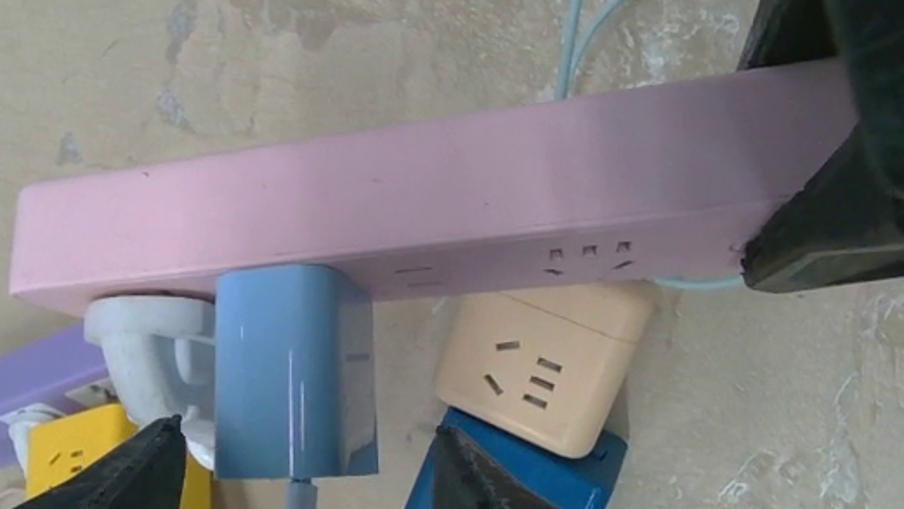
- Forward distance along the approach axis, fingertips to the pink power strip at (620,185)?
- roughly 25 millimeters
- Where's the pink power strip at (620,185) relative to the claw, left or right?
- right
